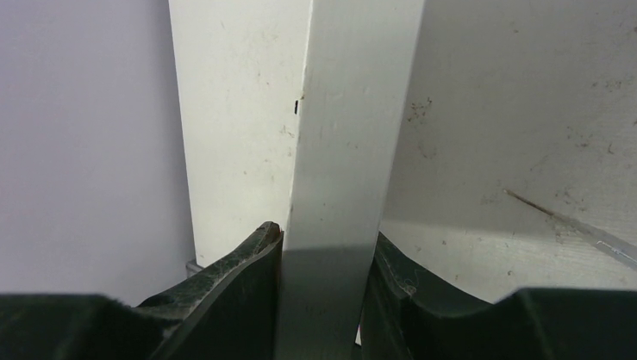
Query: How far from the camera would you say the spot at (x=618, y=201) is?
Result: Looks like 32.0 cm.
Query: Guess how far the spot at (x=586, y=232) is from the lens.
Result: Looks like 34.1 cm.
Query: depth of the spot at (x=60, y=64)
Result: Around 69.1 cm.
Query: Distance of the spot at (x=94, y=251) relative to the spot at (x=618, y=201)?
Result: They're about 85.9 cm apart.
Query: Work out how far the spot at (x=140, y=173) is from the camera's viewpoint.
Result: It's roughly 82.0 cm from the lens.
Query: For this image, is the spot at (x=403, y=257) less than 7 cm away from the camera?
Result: no
